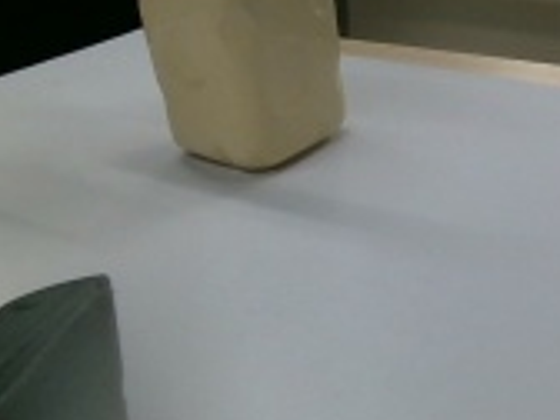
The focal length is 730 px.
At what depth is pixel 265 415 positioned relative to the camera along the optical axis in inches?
9.09

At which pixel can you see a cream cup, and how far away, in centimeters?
(238,51), 36.2 centimeters

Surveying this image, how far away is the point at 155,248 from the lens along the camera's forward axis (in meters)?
0.341

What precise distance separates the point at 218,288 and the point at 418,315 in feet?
0.279

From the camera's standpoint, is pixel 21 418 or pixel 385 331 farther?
pixel 385 331

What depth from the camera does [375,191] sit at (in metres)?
0.355

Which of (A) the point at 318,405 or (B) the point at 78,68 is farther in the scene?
(B) the point at 78,68

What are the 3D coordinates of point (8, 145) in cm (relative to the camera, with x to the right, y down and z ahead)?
(-16.6, -4.0, 49.2)

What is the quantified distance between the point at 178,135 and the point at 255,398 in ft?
0.705

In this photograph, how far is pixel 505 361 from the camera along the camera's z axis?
0.757 ft

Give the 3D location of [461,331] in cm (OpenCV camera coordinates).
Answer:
(6.5, 4.3, 24.9)

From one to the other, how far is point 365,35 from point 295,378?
1.665 m

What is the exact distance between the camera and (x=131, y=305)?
0.303 metres

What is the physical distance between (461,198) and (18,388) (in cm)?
28.7

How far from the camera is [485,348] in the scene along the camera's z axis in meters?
0.239

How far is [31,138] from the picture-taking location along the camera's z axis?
49.8 centimetres

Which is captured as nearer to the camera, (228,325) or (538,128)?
(228,325)

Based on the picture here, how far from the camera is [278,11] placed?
14.38 inches
